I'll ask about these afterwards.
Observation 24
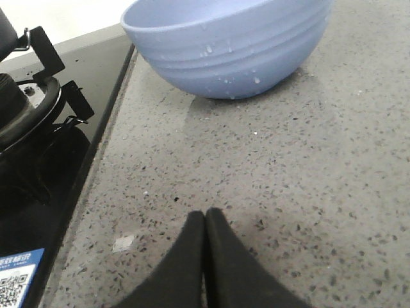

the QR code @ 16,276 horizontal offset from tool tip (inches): left 3.7
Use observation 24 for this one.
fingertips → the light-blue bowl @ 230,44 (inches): 3.7
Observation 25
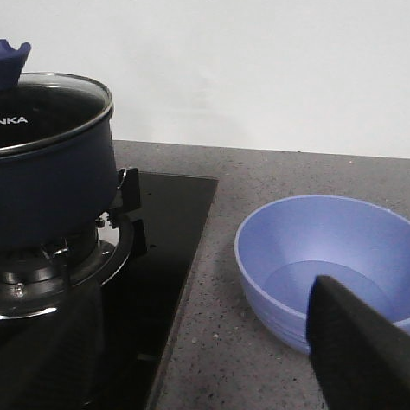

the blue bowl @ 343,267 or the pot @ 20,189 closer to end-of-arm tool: pot
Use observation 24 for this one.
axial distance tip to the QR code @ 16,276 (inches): 1.1
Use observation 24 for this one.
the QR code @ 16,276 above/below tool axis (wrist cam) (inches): down 1.7
